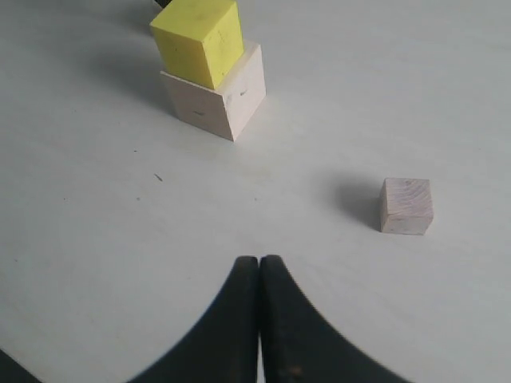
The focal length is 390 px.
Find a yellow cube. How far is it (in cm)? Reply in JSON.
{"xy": [197, 32], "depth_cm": 35.3}
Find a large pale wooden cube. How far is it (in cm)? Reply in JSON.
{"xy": [222, 111], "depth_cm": 41.8}
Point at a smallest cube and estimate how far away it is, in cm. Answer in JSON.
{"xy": [407, 203], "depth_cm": 35.2}
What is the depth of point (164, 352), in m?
0.351
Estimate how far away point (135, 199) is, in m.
0.437
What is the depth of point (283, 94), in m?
0.491
